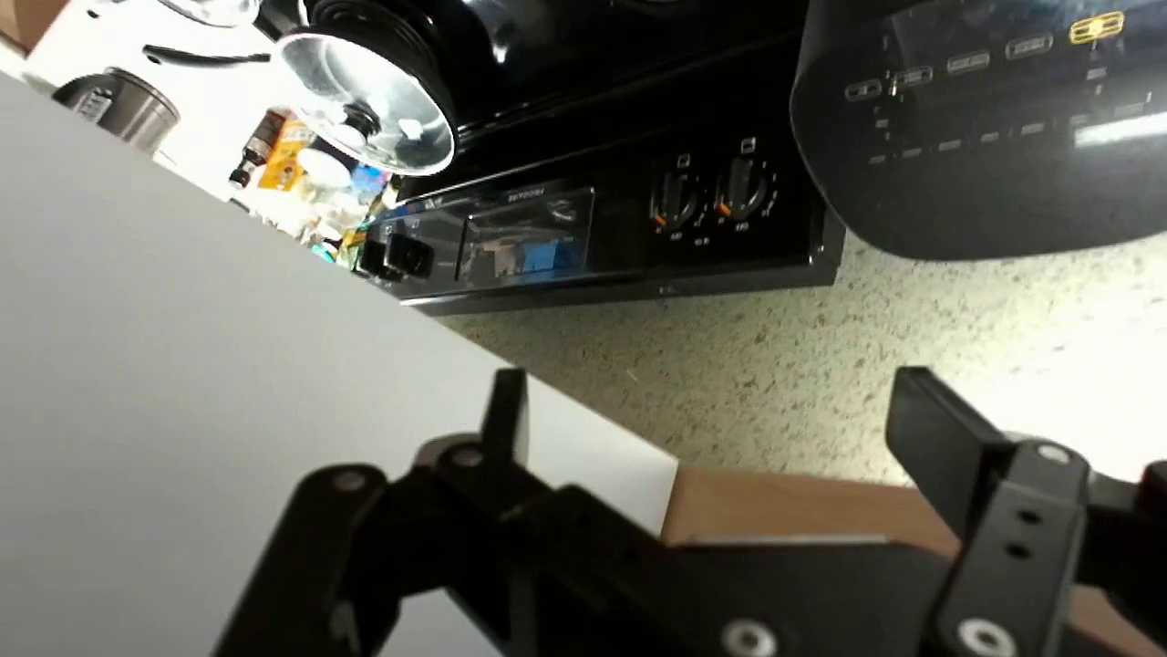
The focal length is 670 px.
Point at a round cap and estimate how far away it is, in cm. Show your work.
Position in the image: (366, 103)
Opposite edges: (283, 78), (453, 127)
Size in the image = √((453 - 283)² + (127 - 78)²) = 177 px
True size ≈ 24.3 cm
Distance from the camera = focal length · true size / size in the image = 670 · 24.3 / 177 = 92.0 cm
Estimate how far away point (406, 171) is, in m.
1.024
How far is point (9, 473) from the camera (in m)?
0.170
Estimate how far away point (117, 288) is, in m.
0.188
